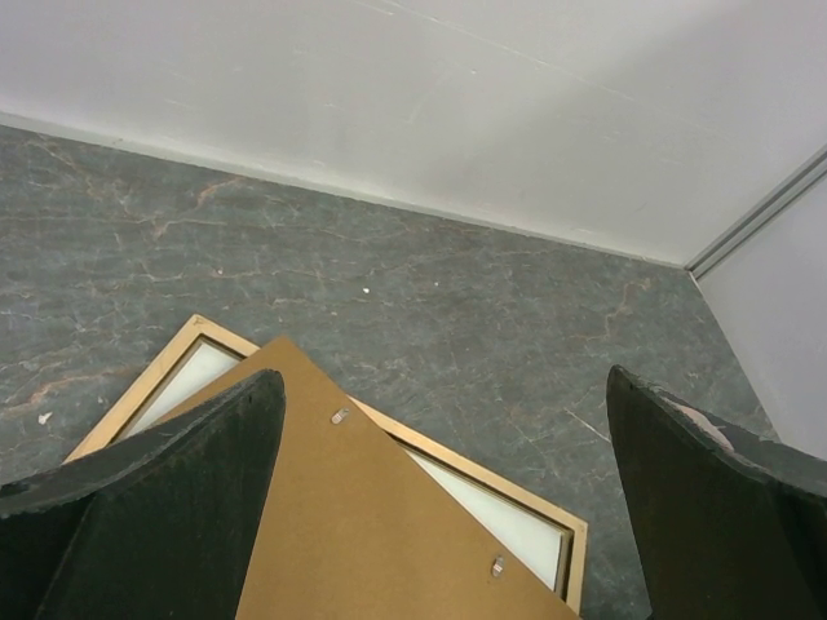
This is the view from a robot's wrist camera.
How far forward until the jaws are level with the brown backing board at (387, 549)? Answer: 6.1 cm
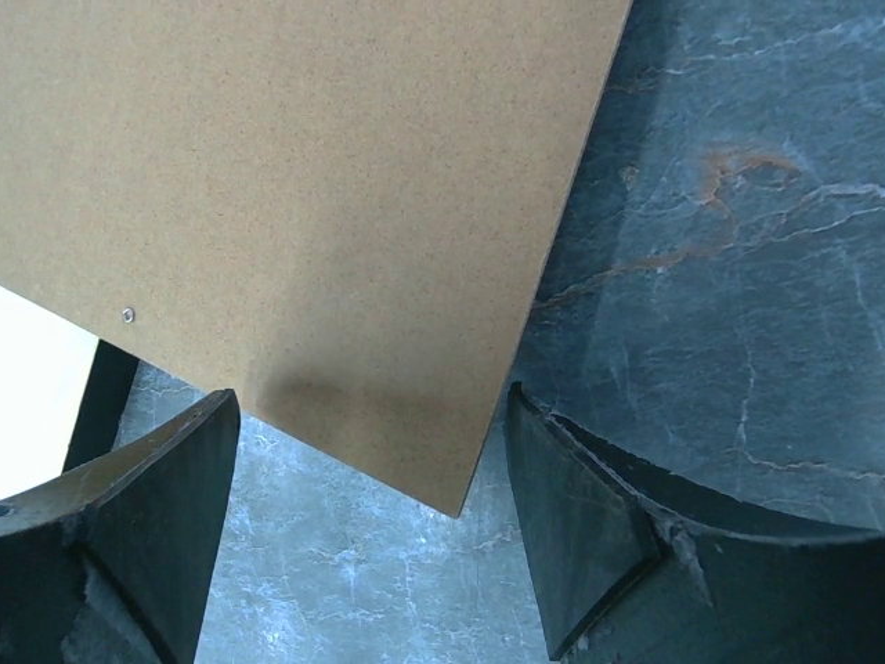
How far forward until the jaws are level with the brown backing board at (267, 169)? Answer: 5.4 cm
